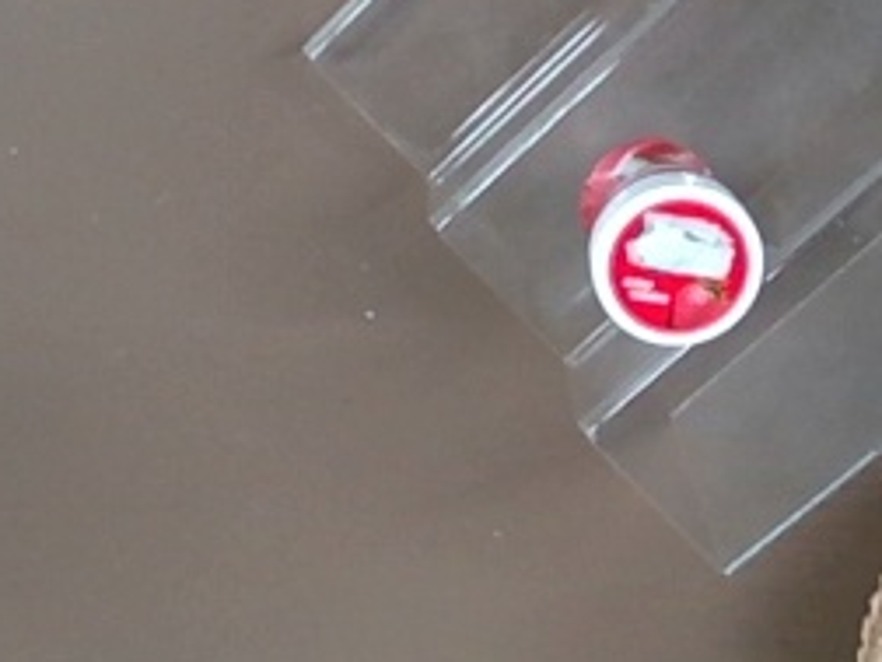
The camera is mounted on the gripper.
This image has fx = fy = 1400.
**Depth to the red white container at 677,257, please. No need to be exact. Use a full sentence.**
Seen from the camera, the red white container at 677,257 lies at a depth of 392 mm.

